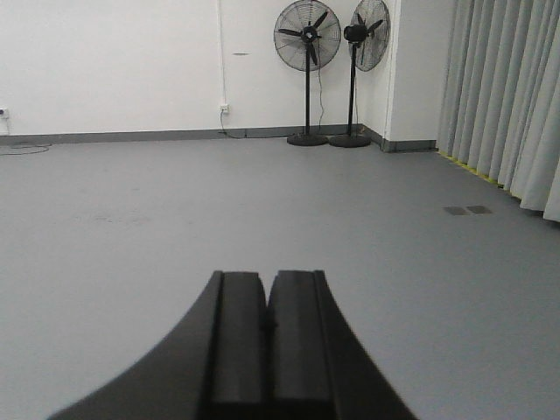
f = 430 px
1. point <499, 100> vs point <262, 110>, which is further away
point <262, 110>
2. Point <170, 180> vs the plain white wall at pixel <106, 61>, which is nearer the lens?
point <170, 180>
3. Looking at this photo, what's the depth of point <298, 170>?
approx. 321 centimeters
4. How far from the camera would you say point <187, 105> is?
approx. 410 centimeters
5. Depth reading at point <351, 185>?
approx. 289 centimeters
6. distance point <351, 185> and the plain white wall at pixel <106, 61>
approx. 254 centimeters
7. how far away is point <508, 332> from the camera in this shot
approx. 147 centimeters
8. how far point <187, 105> from point <298, 170>
approx. 149 centimeters
